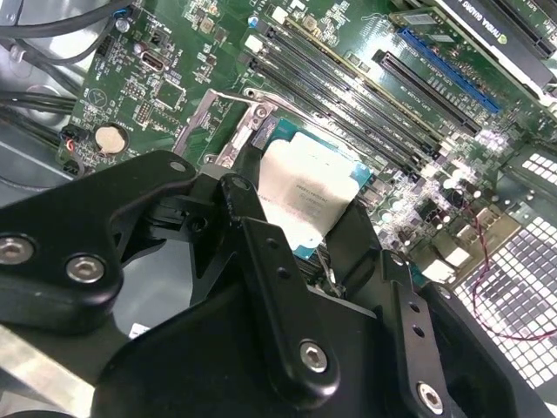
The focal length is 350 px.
Question: does the cpu at 305,194 sit further than 0.09 metres away from the lens
Answer yes or no.
Answer: yes

Question: How far back from the lens is point 383,232? I need it in meters.
Answer: 0.291

Question: what depth is point 93,217 at
I need it in meters.
Answer: 0.072

Question: Depth of point 171,24 from the viewer? I need it in meters.
Answer: 0.214

Question: How much farther off is point 473,144 than point 250,160? I need it in meters.
Answer: 0.120

Question: Give me the direct distance from point 473,144 to the cpu at 305,194. I need it in meters.
Answer: 0.180

Question: how far away is point 521,336 from the camera in this shot
I need it in meters.
Answer: 0.213

Question: depth of point 55,94
I need it in meters.
Answer: 0.246

